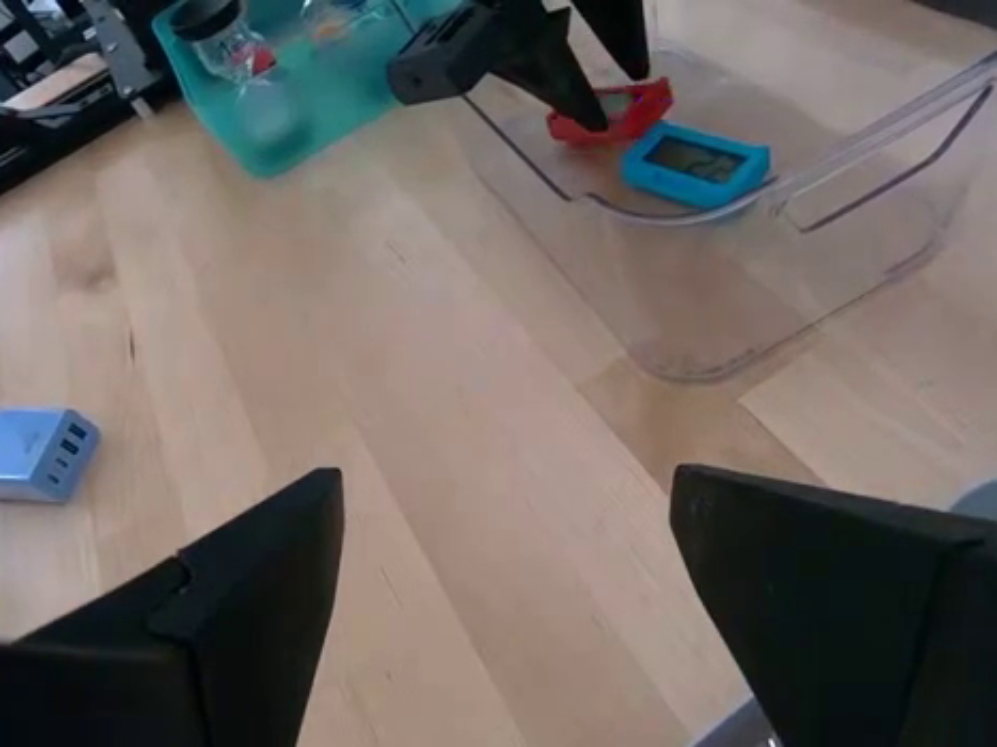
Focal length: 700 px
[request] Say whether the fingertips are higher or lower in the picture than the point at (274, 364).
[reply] Lower.
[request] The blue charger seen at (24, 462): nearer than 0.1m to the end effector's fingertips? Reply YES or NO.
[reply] NO
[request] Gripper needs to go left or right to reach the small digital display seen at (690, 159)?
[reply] Right.
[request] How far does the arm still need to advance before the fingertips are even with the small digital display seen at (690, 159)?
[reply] 10.4in forward.
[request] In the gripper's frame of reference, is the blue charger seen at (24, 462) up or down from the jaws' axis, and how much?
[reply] 4.3in down.
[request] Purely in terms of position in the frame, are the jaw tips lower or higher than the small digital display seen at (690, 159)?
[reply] Lower.
